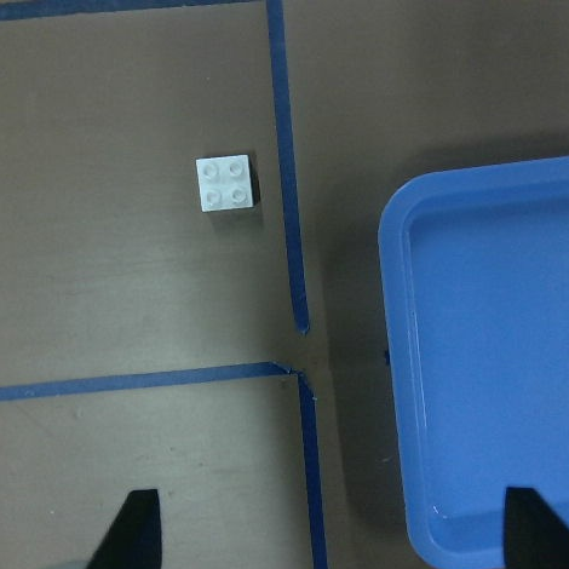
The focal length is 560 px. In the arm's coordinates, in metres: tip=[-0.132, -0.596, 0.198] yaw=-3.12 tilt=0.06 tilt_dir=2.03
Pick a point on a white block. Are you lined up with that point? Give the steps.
White block: at (224, 176)
Spot straight below the gripper: (302, 331)
Error right in the image ~ -0.048 m
Error up in the image ~ 0.099 m
Image right, in the arm's axes = (cos(yaw), sin(yaw)) = (cos(-3.12), sin(-3.12)) = (-1.000, -0.022)
Image up, in the arm's axes = (-sin(yaw), cos(yaw)) = (0.022, -1.000)
Move = error right * image right + error up * image up = -0.048 * (-1.000, -0.022) + 0.099 * (0.022, -1.000) = (0.050, -0.098) m
New position = tip + move = (-0.132, -0.596) + (0.050, -0.098) = (-0.082, -0.694) m
Distance to move = sqrt(0.050**2 + (-0.098)**2) = 0.110 m
Lined up (within 0.02 m)? 0.110 >= 0.02, so no
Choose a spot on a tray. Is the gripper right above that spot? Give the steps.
Tray: at (528, 271)
Spot straight below the gripper: (302, 331)
Error right in the image ~ 0.145 m
Error up in the image ~ 0.038 m
Image right, in the arm's axes = (cos(yaw), sin(yaw)) = (cos(-3.12), sin(-3.12)) = (-1.000, -0.022)
Image up, in the arm's axes = (-sin(yaw), cos(yaw)) = (0.022, -1.000)
Move = error right * image right + error up * image up = 0.145 * (-1.000, -0.022) + 0.038 * (0.022, -1.000) = (-0.144, -0.041) m
New position = tip + move = (-0.132, -0.596) + (-0.144, -0.041) = (-0.276, -0.637) m
Distance to move = sqrt((-0.144)**2 + (-0.041)**2) = 0.150 m
Lined up (within 0.02 m)? 0.150 >= 0.02, so no
